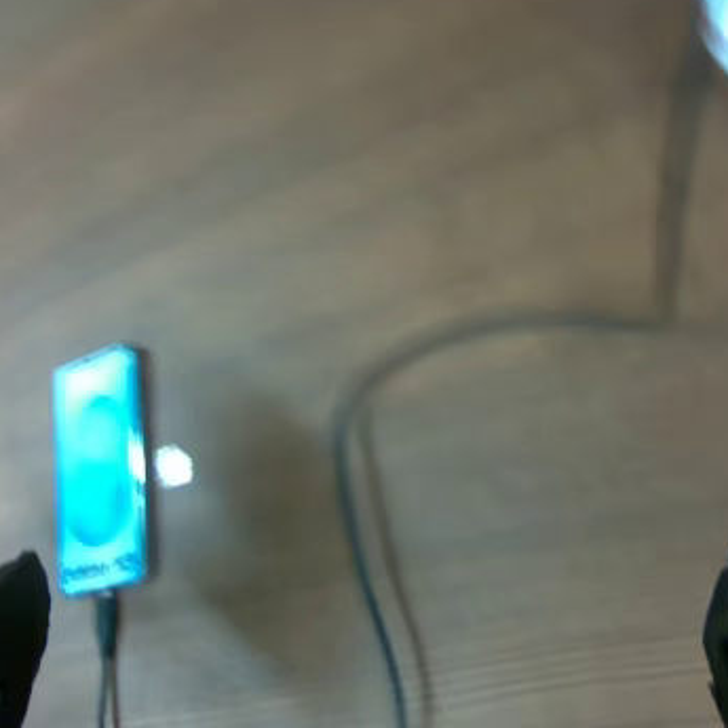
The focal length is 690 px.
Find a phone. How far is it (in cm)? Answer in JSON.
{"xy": [98, 382], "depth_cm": 43.8}
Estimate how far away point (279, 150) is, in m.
0.43
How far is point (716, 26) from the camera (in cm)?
27.6
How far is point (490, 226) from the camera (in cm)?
35.1
